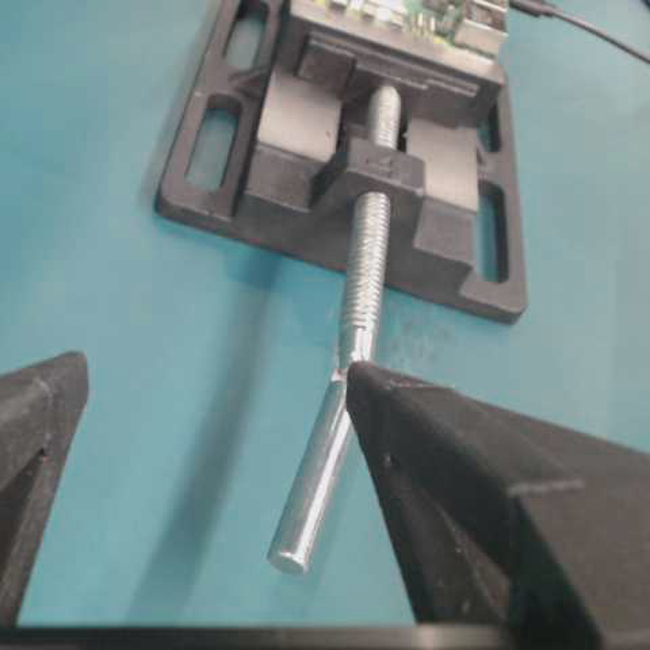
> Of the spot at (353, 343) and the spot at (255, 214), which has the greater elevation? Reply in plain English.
It's the spot at (353, 343).
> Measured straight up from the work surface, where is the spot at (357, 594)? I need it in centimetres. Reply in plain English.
Its height is 0.0 cm.
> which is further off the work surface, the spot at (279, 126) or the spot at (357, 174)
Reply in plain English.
It's the spot at (357, 174).
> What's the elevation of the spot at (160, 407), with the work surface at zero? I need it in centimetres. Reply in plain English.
It's 0.0 cm up.
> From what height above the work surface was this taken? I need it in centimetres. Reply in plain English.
The camera is at 25.0 cm.
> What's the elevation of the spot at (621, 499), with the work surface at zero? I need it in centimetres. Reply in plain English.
Its height is 19.5 cm.
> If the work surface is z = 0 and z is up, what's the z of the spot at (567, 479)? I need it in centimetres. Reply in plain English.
It's 19.3 cm up.
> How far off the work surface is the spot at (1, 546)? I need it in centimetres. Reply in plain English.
Its height is 14.9 cm.
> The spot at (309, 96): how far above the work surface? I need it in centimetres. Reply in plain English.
It's 2.7 cm up.
